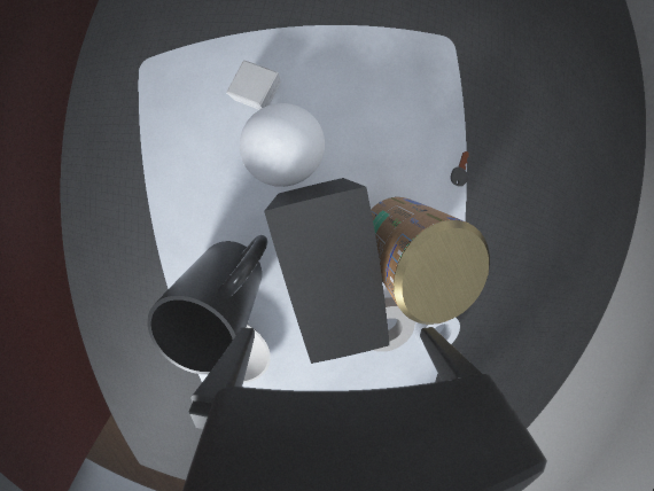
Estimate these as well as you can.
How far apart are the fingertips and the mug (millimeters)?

roughly 147 mm

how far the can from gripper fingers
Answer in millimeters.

roughly 71 mm

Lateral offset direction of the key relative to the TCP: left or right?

right

